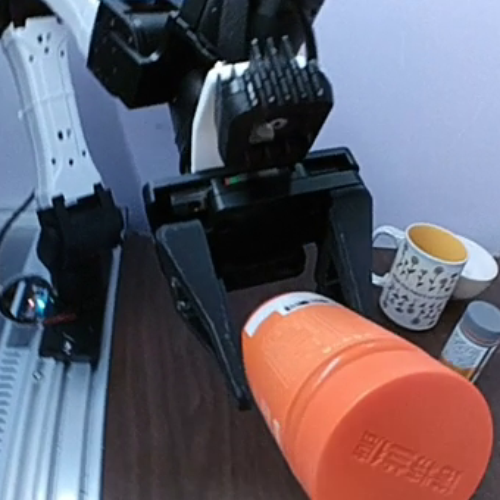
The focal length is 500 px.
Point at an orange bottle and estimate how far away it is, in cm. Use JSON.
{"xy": [384, 433], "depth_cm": 11.2}
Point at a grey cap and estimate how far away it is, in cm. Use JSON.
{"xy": [486, 322], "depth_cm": 51.5}
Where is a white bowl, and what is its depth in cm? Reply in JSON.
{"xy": [478, 274], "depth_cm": 68.0}
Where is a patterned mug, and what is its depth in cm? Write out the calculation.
Location: (419, 283)
Edges: (417, 330), (421, 224)
Apparent size = sqrt((421 - 417)**2 + (330 - 224)**2) = 106 px
Actual size ~ 13.9 cm
Distance from the camera = focal length * actual size / apparent size = 500 * 13.9 / 106 = 65.6 cm
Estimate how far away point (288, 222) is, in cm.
22.8
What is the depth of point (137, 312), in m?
0.59
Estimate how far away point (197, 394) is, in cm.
51.3
